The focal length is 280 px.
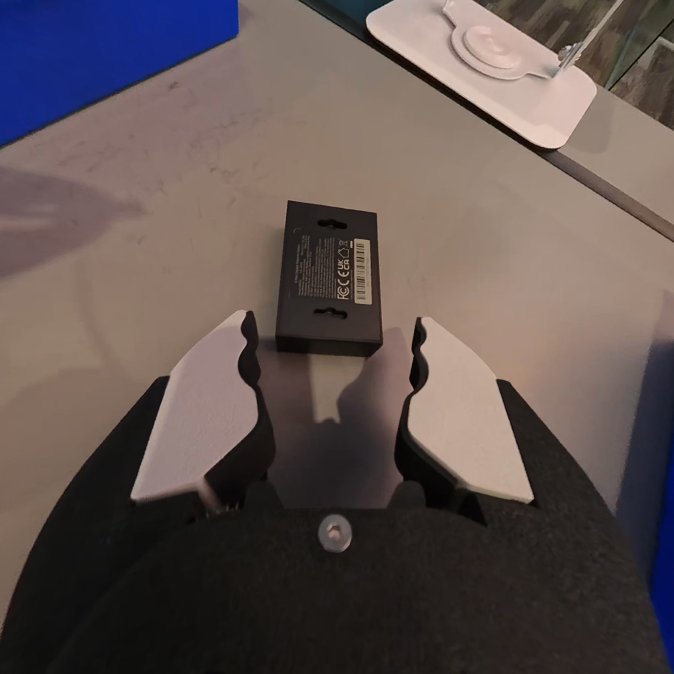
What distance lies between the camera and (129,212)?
0.17 metres

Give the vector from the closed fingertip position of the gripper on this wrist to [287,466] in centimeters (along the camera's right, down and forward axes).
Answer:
(-2.3, 7.2, -0.7)

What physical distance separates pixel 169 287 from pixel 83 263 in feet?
0.15

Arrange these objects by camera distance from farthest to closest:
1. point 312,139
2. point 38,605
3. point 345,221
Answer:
point 312,139 > point 345,221 > point 38,605

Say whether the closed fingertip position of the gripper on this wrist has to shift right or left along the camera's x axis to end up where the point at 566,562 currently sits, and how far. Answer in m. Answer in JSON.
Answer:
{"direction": "right", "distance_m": 0.040}

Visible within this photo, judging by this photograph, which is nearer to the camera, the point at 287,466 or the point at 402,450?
the point at 402,450

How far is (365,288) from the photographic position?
14.7cm

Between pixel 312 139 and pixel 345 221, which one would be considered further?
pixel 312 139

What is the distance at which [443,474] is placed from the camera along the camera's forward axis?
6.3 cm

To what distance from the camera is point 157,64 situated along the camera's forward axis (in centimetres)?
20.1

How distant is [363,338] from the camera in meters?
0.14

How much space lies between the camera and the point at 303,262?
14.6 cm

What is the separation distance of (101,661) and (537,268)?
0.26 metres

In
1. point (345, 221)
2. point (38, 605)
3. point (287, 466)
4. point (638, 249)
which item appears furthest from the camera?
point (638, 249)

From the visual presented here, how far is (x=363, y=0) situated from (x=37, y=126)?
0.33 m

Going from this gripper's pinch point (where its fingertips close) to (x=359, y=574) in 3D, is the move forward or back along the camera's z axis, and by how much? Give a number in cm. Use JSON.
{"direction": "back", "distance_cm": 9.9}

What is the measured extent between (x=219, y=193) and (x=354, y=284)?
0.366 ft

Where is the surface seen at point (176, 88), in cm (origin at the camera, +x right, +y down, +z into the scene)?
(-11.6, -18.0, 20.5)

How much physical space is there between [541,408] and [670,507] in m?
0.08

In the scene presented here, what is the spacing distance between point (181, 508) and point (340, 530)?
0.102 feet

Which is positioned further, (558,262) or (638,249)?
(638,249)

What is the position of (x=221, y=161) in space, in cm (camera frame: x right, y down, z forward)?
(-7.8, -11.8, 19.0)

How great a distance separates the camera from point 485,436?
0.07 metres

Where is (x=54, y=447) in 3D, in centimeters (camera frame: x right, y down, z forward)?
(-12.2, 4.8, 12.2)

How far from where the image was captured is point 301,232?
152 millimetres

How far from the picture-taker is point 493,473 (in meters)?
0.06

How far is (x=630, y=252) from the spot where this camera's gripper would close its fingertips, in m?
0.26
